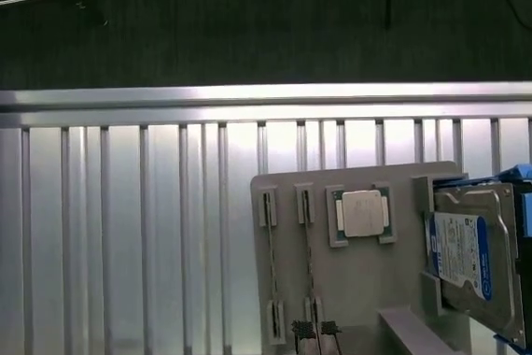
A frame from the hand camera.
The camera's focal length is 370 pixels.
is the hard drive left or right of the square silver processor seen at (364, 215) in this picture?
Right
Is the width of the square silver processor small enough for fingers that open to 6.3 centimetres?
Yes
